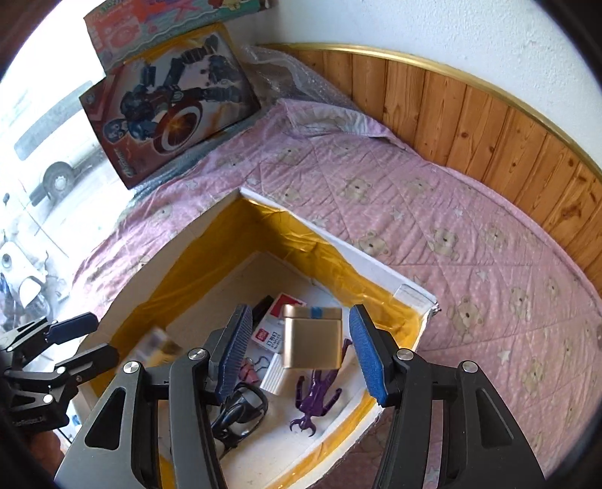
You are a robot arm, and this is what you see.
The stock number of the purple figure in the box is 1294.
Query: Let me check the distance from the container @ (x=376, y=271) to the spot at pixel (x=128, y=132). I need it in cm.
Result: 63.5
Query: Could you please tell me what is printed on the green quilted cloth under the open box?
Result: The quilted cloth is pink, not green.
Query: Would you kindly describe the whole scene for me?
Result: An open white box with yellow tape inside sits on a pink patterned quilted cloth, with a purple figure and other small items in it. A gripper with blue pads is in front, holding a small gold-coloured object above the box. Behind are a curved wooden panel, a pale wall, and colourful boxes near a bright window with a vehicle outside.
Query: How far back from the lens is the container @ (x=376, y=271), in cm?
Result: 17.8
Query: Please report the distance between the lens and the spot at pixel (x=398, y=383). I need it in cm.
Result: 6.5
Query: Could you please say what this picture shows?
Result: A black gripper with blue pads is holding a small gold-coloured object over an open white box lined with yellow tape, which contains several small items.
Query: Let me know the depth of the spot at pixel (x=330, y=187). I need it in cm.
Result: 40.9
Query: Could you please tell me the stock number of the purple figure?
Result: 1294
